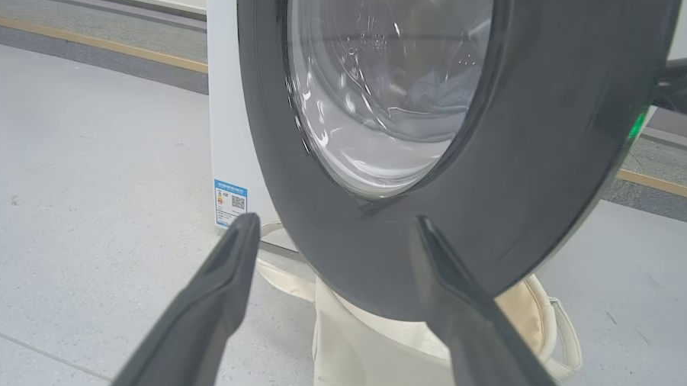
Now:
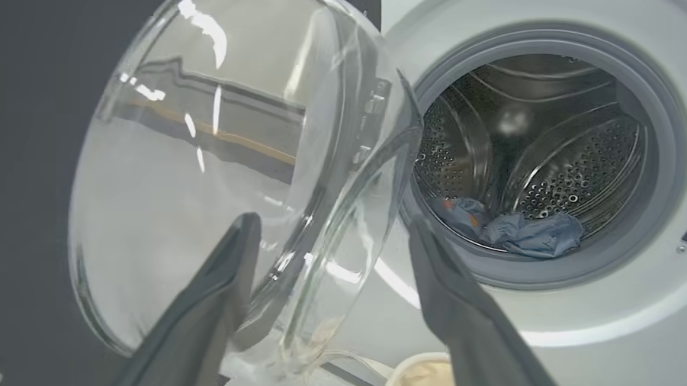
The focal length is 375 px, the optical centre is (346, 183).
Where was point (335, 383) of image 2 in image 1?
[289, 260]
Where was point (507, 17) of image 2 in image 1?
out of view
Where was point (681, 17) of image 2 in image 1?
out of view
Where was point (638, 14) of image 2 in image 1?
out of view
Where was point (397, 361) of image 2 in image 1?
hidden
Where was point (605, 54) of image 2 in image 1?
out of view
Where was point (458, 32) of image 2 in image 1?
out of view
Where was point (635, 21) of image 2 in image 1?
out of view
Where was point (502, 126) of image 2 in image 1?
out of view
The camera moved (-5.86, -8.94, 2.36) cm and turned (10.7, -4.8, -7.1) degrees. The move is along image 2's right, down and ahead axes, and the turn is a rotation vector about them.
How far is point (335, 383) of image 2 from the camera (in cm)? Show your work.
Same point in image 1: (289, 260)
Lens distortion: small
Corrected for the turn = (289, 260) rotated by (-10.7, 4.8, 7.1) degrees = (305, 329)
Shift in y = 329 − 383 = -54 px
Pixels from centre = 329 − 183 = 146 px
Depth = (focal length × move down − pixels from centre × move ahead) / shift = (375 × (-8.94) − 146 × 2.36) / (-54) = (-3352.5 − 344.56) / (-54) = -3697.06 / (-54) = 68.5 cm
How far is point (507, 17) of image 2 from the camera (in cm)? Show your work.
Same point in image 1: out of view, so can't triangulate
Depth ≈ 41.3 cm
